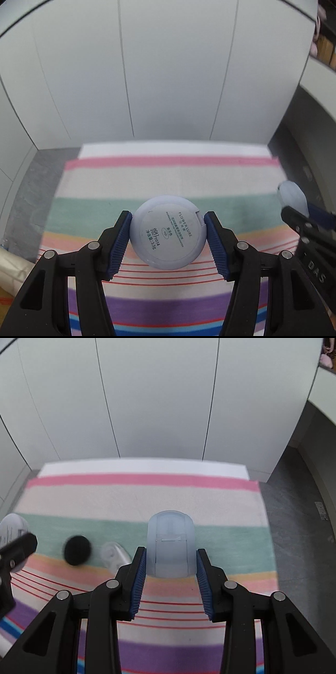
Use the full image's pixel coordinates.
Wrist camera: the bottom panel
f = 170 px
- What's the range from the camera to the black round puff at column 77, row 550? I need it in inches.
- Looks like 9.6 in.
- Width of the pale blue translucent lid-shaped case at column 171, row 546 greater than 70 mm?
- no
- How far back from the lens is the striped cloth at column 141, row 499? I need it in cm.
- Depth: 31.0 cm.
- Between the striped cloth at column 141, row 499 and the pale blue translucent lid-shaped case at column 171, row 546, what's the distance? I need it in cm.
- Looks like 19.0 cm.
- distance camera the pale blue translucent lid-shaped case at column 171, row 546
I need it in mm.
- It's 134 mm away.
